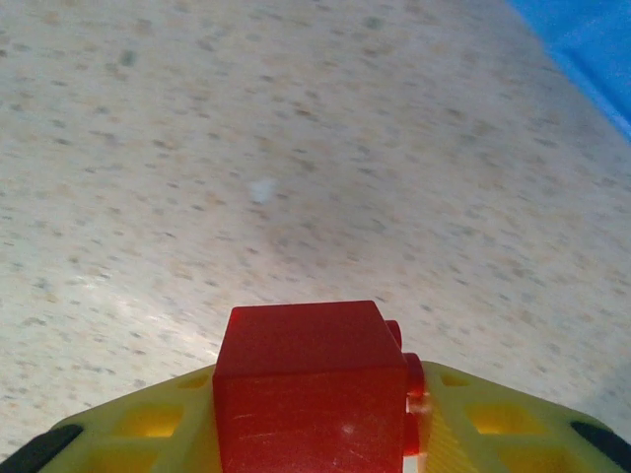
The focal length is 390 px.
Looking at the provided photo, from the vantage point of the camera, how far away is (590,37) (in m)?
0.104

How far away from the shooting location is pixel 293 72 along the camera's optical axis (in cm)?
13.6

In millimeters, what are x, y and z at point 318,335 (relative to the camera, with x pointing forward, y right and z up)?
(89, 0, -22)

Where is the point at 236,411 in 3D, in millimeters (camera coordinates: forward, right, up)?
(75, -16, -33)

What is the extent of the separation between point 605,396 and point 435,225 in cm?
12.0

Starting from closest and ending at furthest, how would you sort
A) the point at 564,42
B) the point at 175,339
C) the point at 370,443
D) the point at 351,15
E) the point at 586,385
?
the point at 370,443 → the point at 564,42 → the point at 351,15 → the point at 175,339 → the point at 586,385

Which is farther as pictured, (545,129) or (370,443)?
(545,129)

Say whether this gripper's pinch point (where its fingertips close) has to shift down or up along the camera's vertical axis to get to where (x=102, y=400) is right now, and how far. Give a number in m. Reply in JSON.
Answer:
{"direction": "down", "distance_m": 0.032}

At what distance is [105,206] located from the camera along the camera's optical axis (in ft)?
0.462

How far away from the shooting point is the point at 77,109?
13.3 cm

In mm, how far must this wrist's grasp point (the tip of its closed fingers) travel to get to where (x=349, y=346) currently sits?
16

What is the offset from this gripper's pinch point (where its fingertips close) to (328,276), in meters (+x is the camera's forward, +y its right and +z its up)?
(0.061, 0.003, 0.020)

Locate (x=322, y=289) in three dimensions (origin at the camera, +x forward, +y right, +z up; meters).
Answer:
(0.155, 0.002, -0.019)

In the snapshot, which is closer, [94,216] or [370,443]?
[370,443]

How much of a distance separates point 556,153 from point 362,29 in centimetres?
8.9

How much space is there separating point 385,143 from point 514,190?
56 millimetres

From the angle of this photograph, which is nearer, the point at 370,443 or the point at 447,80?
the point at 370,443

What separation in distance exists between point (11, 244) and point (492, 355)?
198 mm

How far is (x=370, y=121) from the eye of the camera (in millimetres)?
141

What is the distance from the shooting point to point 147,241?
0.476ft

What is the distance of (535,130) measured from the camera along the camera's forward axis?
147 millimetres

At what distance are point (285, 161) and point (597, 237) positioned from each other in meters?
0.133

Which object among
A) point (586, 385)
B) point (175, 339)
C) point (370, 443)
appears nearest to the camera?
point (370, 443)

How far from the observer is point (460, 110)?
0.143m

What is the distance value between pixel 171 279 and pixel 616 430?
0.216 metres

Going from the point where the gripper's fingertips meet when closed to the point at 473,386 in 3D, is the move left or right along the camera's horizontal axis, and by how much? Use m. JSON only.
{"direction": "right", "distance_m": 0.030}

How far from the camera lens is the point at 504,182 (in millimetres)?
151
